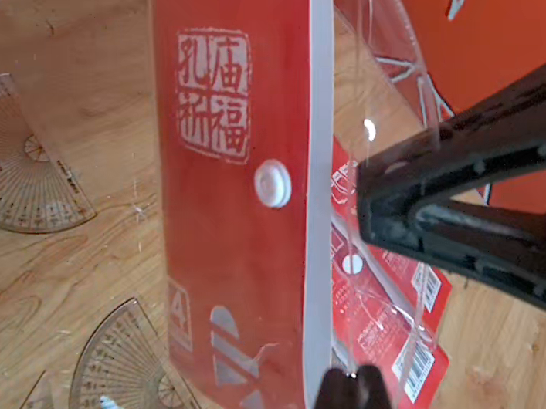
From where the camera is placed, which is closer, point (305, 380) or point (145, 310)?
point (305, 380)

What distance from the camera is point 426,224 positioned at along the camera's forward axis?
13.9 cm

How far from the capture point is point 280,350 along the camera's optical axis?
0.166 m

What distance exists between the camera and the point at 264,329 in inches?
6.61

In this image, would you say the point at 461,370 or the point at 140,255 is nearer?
the point at 140,255

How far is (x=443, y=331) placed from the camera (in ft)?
1.403

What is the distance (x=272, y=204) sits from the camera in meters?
0.151

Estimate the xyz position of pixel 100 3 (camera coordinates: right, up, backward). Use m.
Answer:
(-0.125, 0.141, -0.387)

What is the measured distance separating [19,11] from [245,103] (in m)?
0.273

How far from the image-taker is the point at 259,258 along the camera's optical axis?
0.161 meters

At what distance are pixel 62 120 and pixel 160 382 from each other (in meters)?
0.155

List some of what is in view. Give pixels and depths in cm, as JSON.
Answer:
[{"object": "white snap button", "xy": [273, 186], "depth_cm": 14.8}, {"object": "pouch", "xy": [234, 130], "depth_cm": 15.2}]

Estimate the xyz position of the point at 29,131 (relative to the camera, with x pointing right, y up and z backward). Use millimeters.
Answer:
(-139, 43, -325)

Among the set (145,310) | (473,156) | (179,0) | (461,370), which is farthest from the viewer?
(461,370)

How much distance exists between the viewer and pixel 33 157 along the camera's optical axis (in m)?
0.321

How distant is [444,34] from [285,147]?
48.4cm

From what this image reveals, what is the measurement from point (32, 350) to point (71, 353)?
1.8cm

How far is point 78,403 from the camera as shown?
28.8 centimetres
